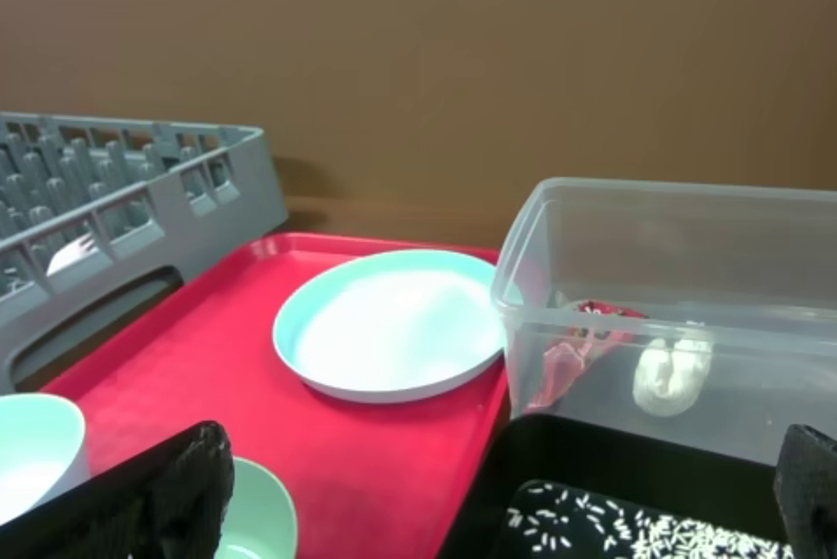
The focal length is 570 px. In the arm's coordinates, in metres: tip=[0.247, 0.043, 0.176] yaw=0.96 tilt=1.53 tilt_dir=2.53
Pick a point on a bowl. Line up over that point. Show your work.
Bowl: at (16, 433)
Going straight down, the gripper lands: below the image
Gap right in the image ≈ -0.275 m
Gap up in the image ≈ 0.158 m
Image right, in the arm's axes = (cos(yaw), sin(yaw)) = (cos(0.96), sin(0.96)) = (0.574, 0.819)
Image up, in the arm's axes = (-sin(yaw), cos(yaw)) = (-0.819, 0.574)
Move = gap right * image right + gap up * image up = -0.275 * (0.574, 0.819) + 0.158 * (-0.819, 0.574) = (-0.287, -0.135) m
Goal = tip + move = (0.247, 0.043) + (-0.287, -0.135) = (-0.040, -0.092) m
Length of the move = sqrt((-0.287)^2 + (-0.135)^2) = 0.317 m
Lined up already (within 0.02 m)? 0.317 >= 0.02, so no
